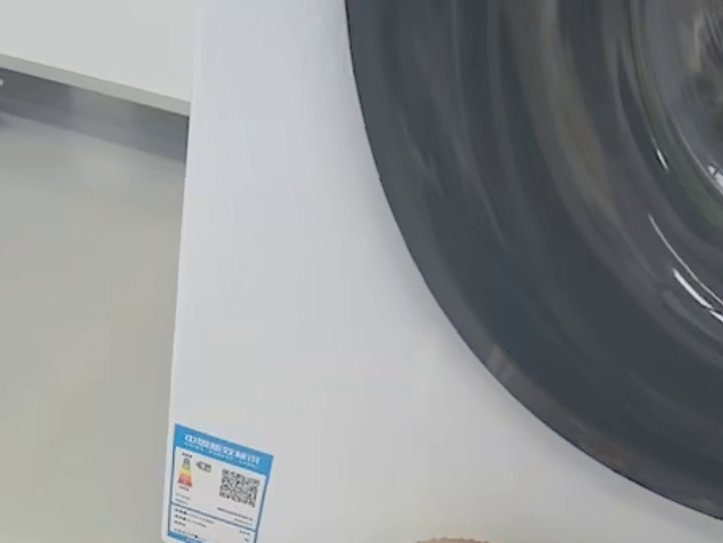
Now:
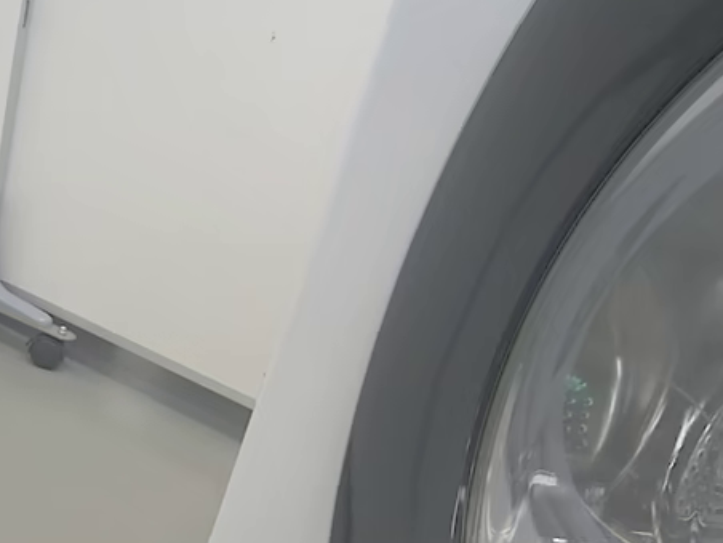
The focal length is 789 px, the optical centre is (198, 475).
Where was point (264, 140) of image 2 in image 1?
out of view
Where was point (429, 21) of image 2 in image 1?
out of view
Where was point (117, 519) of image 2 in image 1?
[94, 297]
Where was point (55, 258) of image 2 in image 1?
out of view
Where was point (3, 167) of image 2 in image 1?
out of view
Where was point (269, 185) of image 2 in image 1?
out of view
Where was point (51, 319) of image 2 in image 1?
out of view
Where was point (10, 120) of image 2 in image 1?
out of view
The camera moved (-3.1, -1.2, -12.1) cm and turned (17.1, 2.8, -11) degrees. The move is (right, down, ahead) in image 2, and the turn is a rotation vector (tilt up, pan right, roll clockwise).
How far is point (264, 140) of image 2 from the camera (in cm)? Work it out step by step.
In image 1: out of view, so can't triangulate
Depth by eye ≈ 92.8 cm
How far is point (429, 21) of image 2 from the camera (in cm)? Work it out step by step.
In image 1: out of view, so can't triangulate
Depth by eye ≈ 34.8 cm
